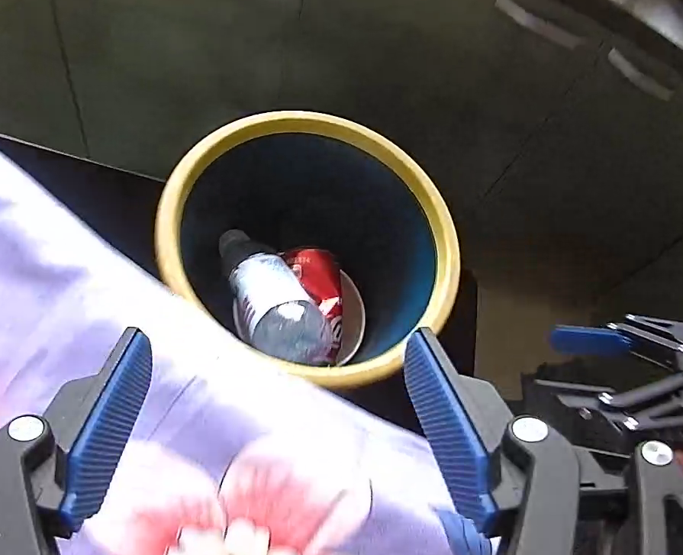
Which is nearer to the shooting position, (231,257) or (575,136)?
(231,257)

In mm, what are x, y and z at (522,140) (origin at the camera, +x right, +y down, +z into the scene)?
(296, -210, 694)

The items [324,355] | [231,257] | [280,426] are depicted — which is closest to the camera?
[280,426]

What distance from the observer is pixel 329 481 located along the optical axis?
22.9cm

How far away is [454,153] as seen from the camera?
2.476 feet

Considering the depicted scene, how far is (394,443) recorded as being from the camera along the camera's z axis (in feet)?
0.87

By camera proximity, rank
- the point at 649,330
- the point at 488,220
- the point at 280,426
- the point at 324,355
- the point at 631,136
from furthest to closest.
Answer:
the point at 488,220 → the point at 631,136 → the point at 324,355 → the point at 649,330 → the point at 280,426

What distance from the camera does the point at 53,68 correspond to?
68.2 centimetres

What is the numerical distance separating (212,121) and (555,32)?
0.58m

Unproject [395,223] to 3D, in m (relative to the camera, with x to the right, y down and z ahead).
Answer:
(0.049, -0.048, 0.419)

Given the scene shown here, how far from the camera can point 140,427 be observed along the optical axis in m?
0.21

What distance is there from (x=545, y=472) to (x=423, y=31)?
1.975ft

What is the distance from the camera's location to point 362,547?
0.716 feet

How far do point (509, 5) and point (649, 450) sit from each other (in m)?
0.57

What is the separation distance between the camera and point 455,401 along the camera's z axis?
95mm

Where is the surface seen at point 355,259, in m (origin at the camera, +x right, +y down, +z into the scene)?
(0.014, -0.018, 0.475)

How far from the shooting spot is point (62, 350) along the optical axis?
0.21m

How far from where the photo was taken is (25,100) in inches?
30.38

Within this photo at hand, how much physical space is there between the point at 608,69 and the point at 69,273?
2.219ft

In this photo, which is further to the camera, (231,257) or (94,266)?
(231,257)

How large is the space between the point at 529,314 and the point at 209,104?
935 mm

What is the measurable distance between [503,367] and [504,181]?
51.4 centimetres

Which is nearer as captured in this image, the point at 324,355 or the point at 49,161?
the point at 324,355
